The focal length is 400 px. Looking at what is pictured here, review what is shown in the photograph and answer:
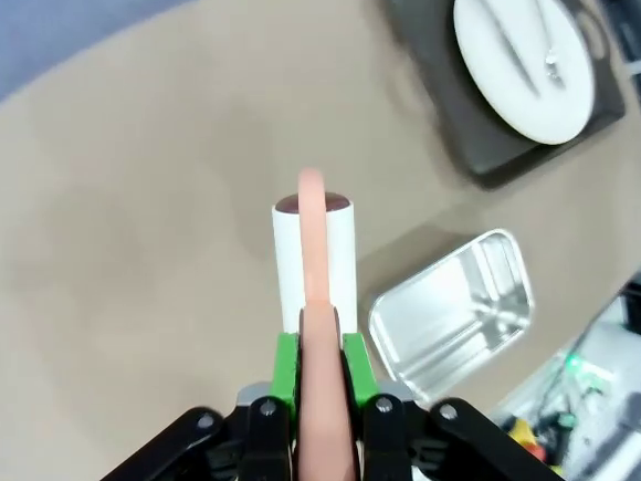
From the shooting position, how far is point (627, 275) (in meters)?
0.542

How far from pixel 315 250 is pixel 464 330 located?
33.5 centimetres

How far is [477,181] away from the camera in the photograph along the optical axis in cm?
42.7

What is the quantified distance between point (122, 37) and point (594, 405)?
106.7 centimetres

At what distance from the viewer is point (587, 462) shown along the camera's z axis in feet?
2.497

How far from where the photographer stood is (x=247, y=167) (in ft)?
1.226

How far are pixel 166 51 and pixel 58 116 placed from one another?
12.5 centimetres

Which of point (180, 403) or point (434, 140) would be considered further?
point (434, 140)

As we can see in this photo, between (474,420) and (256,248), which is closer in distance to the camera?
(474,420)

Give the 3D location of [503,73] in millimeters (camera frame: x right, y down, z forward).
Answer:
(226, -208, 433)

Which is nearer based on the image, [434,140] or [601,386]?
[434,140]

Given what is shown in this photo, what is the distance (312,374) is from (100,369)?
1.020ft

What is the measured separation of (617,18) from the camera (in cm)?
159.5

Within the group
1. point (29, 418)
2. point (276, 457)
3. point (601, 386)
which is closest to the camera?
point (276, 457)

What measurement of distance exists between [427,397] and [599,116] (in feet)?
1.604

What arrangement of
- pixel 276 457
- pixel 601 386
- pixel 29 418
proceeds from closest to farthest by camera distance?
pixel 276 457 → pixel 29 418 → pixel 601 386

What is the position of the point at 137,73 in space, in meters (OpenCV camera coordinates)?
(-0.177, -0.163, 0.340)

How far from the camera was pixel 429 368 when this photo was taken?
1.384 feet

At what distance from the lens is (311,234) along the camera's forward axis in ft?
0.567

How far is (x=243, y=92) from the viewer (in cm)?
36.9

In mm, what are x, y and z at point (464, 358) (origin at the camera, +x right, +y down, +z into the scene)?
(158, 129, 408)

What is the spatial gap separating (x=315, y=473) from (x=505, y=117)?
0.444 meters

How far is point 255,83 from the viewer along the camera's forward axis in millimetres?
372
